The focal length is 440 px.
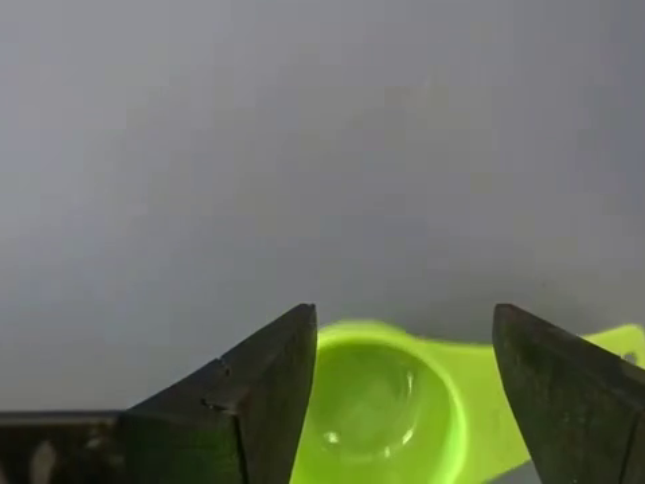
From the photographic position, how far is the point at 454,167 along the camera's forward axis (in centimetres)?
16.1

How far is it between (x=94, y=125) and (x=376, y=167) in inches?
4.05

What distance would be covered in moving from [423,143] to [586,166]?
6.4cm

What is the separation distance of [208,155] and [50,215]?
0.062m

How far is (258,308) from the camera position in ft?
0.555

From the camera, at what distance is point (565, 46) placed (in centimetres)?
15.5

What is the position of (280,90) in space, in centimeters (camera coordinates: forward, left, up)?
(16.1, 1.5, 5.5)

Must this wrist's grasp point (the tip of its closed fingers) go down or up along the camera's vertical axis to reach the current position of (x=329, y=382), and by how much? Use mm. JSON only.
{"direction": "down", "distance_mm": 34}

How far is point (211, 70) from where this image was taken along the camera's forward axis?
16.1cm

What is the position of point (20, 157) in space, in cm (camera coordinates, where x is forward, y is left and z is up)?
(16.7, 10.8, 3.0)

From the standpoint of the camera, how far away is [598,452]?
0.203 ft

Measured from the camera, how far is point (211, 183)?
165 millimetres

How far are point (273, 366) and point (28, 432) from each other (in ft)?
0.132

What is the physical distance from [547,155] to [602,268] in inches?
1.98

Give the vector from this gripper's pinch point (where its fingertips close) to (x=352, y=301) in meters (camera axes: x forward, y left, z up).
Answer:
(0.060, 0.009, -0.003)

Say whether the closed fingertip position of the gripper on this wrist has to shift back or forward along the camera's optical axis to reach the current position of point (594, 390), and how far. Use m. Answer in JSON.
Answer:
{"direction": "back", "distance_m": 0.046}

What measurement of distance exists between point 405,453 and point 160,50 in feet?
0.573

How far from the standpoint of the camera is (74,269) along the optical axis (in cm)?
17.1

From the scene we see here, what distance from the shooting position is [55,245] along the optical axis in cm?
17.0

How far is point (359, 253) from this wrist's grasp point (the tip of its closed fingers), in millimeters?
60

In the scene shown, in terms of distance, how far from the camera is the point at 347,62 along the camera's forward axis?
15.9 centimetres

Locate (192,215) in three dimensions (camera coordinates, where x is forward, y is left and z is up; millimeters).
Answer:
(167, 47, 10)
